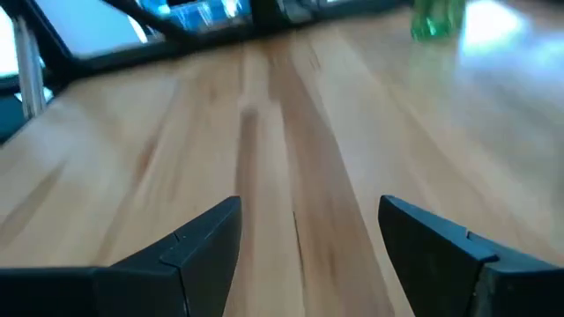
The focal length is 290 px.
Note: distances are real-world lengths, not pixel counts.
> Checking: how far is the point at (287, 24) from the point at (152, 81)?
I'd say 23.3 cm.
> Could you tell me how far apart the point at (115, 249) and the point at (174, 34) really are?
It's about 38.2 cm.
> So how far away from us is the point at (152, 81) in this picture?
It's 43.3 cm away.
